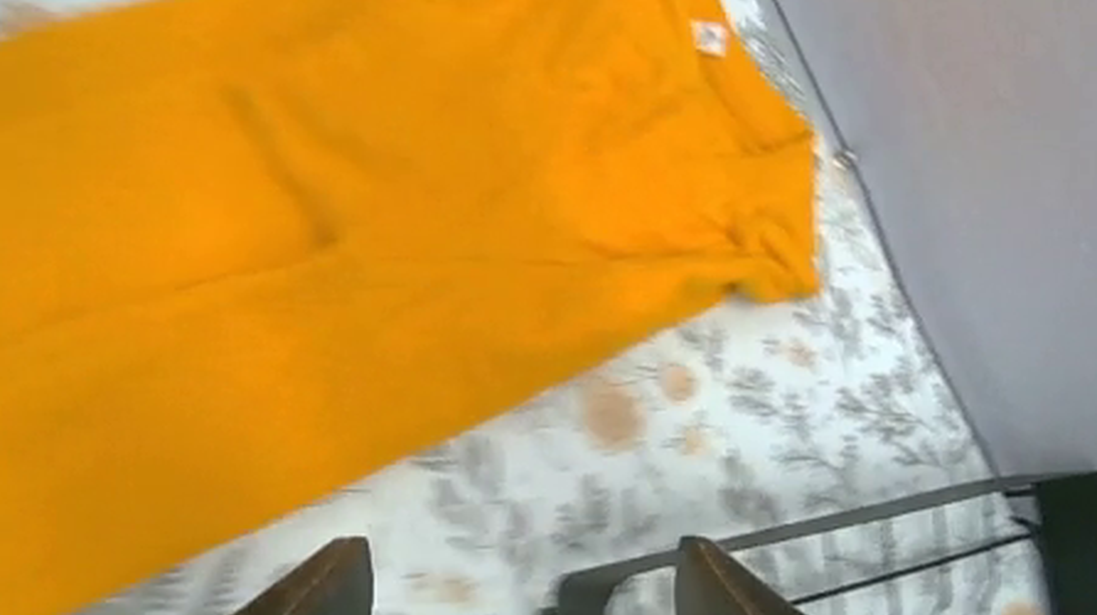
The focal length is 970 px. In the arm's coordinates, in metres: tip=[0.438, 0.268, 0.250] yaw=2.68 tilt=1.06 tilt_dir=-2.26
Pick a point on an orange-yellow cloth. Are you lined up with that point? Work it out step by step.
Orange-yellow cloth: pixel (111, 284)
Going straight down, the gripper lands at: (298, 567)
Gap right in the image ≈ -0.072 m
Gap up in the image ≈ 0.103 m
Image right, in the arm's axes = (cos(yaw), sin(yaw)) = (cos(2.68), sin(2.68)) = (-0.895, 0.445)
Image up, in the arm's axes = (-sin(yaw), cos(yaw)) = (-0.445, -0.895)
Move = gap right × image right + gap up × image up = -0.072 × (-0.895, 0.445) + 0.103 × (-0.445, -0.895) = (0.019, -0.124) m
Goal = tip + move = (0.438, 0.268) + (0.019, -0.124) = (0.457, 0.144) m
Distance to move = √(0.019² + (-0.124)²) = 0.125 m
Lined up (within 0.02 m)? 0.125 ≥ 0.02, so no
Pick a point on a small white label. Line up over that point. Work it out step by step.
Small white label: pixel (712, 38)
Going straight down, the gripper lands at: (298, 567)
Gap right in the image ≈ 0.182 m
Gap up in the image ≈ 0.251 m
Image right, in the arm's axes = (cos(yaw), sin(yaw)) = (cos(2.68), sin(2.68)) = (-0.895, 0.445)
Image up, in the arm's axes = (-sin(yaw), cos(yaw)) = (-0.445, -0.895)
Move = gap right × image right + gap up × image up = 0.182 × (-0.895, 0.445) + 0.251 × (-0.445, -0.895) = (-0.275, -0.144) m
Goal = tip + move = (0.438, 0.268) + (-0.275, -0.144) = (0.163, 0.124) m
Distance to move = √((-0.275)² + (-0.144)²) = 0.310 m
Already lined up (within 0.02 m)? 0.310 ≥ 0.02, so no
